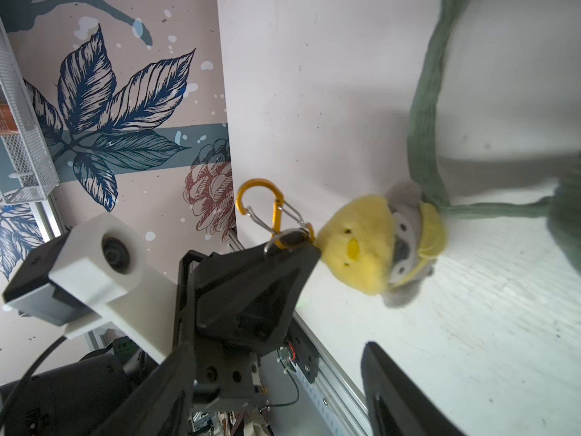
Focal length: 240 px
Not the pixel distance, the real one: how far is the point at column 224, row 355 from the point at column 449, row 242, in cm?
Roughly 17.2 centimeters

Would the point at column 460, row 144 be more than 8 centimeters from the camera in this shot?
Yes

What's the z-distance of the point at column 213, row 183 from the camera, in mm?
Roughly 626 millimeters

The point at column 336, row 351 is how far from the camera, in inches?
Roughly 13.8 inches

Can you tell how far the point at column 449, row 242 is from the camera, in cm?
Roughly 18.6 centimeters

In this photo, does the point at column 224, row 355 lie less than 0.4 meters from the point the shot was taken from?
Yes

